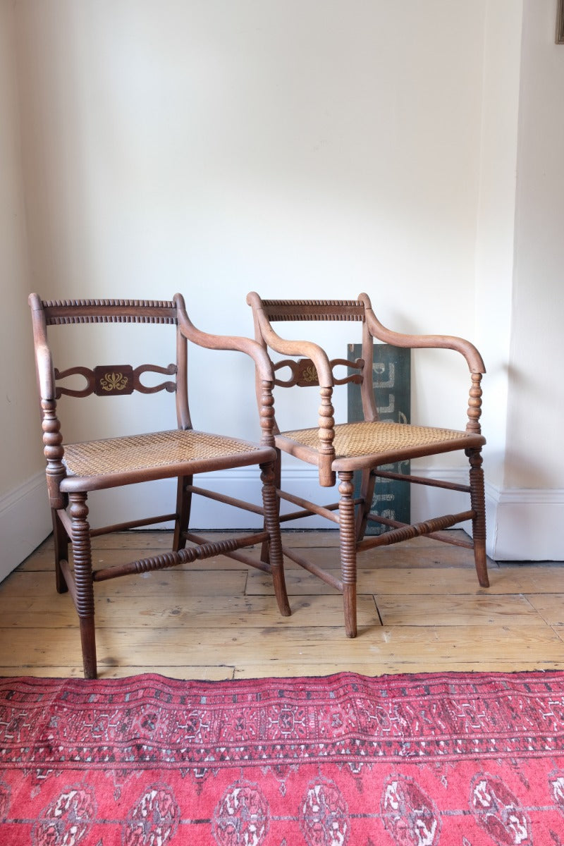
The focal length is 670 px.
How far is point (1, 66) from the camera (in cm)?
184.8
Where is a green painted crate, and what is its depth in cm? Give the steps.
Pixel: (391, 411)
Endpoints: (385, 343), (385, 529)
Size in pixels = 529 - 343 = 186 px
True size ≈ 57.1 cm
Depth = focal length * true size / size in pixels = 670 * 57.1 / 186 = 205.7 cm
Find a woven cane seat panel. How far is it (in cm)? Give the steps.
Pixel: (149, 451)
Endpoints: (63, 460), (263, 448)
Size in pixels = sqrt((263 - 63)^2 + (460 - 448)^2) = 200 px
True size ≈ 44.6 cm
Depth = focal length * true size / size in pixels = 670 * 44.6 / 200 = 149.4 cm
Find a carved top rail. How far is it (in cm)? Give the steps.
Pixel: (108, 311)
Endpoints: (44, 311), (176, 311)
Size in pixels = 176 - 44 = 132 px
True size ≈ 32.6 cm
Depth = focal length * true size / size in pixels = 670 * 32.6 / 132 = 165.5 cm
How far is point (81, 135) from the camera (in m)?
1.950
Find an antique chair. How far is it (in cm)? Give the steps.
Pixel: (144, 449)
Endpoints: (110, 300), (170, 564)
Size in pixels = sqrt((170 - 110)^2 + (564 - 300)^2) = 271 px
True size ≈ 61.0 cm
Depth = focal length * true size / size in pixels = 670 * 61.0 / 271 = 150.8 cm
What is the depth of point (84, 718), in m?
1.253
